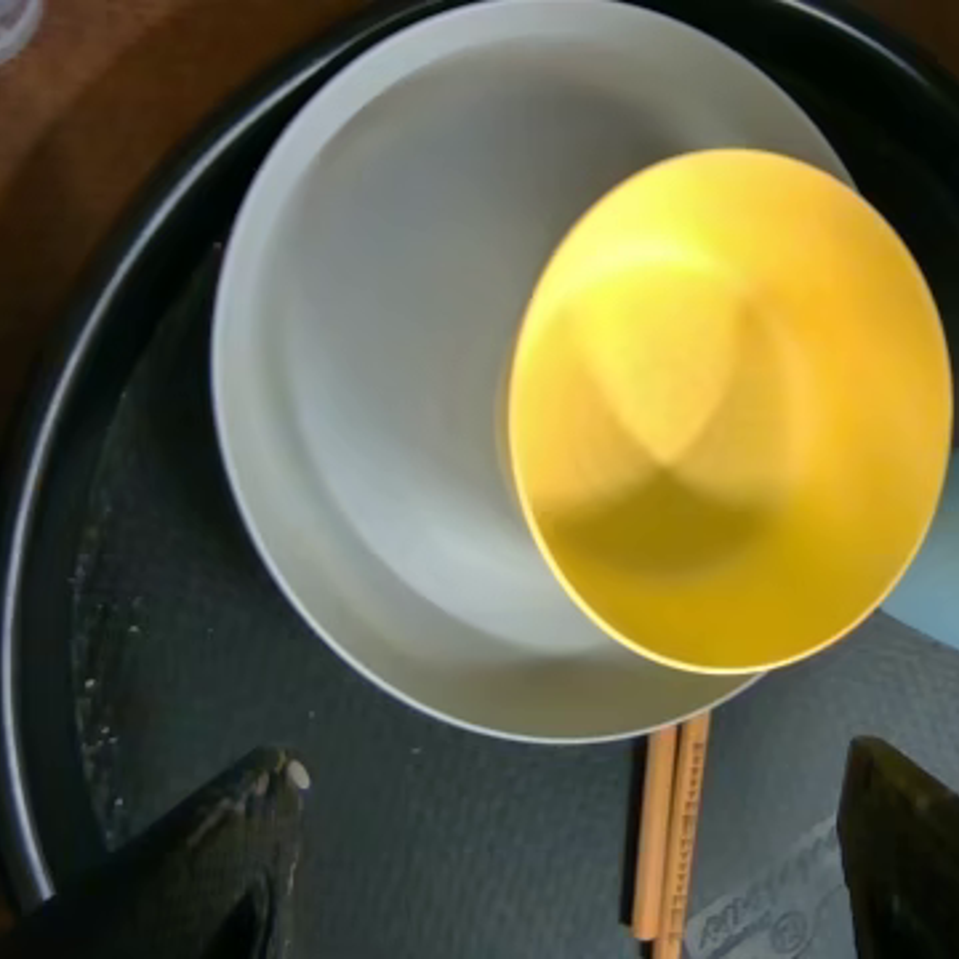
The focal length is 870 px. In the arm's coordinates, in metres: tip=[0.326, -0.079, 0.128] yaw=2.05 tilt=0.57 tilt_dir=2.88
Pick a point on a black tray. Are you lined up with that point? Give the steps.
Black tray: at (163, 667)
Where the gripper would land: (370, 599)
Gap right in the image ≈ -0.046 m
Gap up in the image ≈ -0.015 m
Image right, in the arm's axes = (cos(yaw), sin(yaw)) = (cos(2.05), sin(2.05)) = (-0.461, 0.887)
Image up, in the arm's axes = (-sin(yaw), cos(yaw)) = (-0.887, -0.461)
Move = gap right × image right + gap up × image up = -0.046 × (-0.461, 0.887) + (-0.015) × (-0.887, -0.461) = (0.035, -0.034) m
New position = tip + move = (0.326, -0.079) + (0.035, -0.034) = (0.361, -0.113) m
Length of the move = √(0.035² + (-0.034)²) = 0.049 m
Lined up (within 0.02 m)? 0.049 ≥ 0.02, so no
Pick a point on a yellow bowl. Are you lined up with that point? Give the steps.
Yellow bowl: at (731, 400)
Where the gripper would land: (370, 599)
Gap right in the image ≈ 0.103 m
Gap up in the image ≈ 0.050 m
Image right, in the arm's axes = (cos(yaw), sin(yaw)) = (cos(2.05), sin(2.05)) = (-0.461, 0.887)
Image up, in the arm's axes = (-sin(yaw), cos(yaw)) = (-0.887, -0.461)
Move = gap right × image right + gap up × image up = 0.103 × (-0.461, 0.887) + 0.050 × (-0.887, -0.461) = (-0.092, 0.068) m
New position = tip + move = (0.326, -0.079) + (-0.092, 0.068) = (0.234, -0.011) m
Length of the move = √((-0.092)² + 0.068²) = 0.114 m
Lined up (within 0.02 m)? 0.114 ≥ 0.02, so no
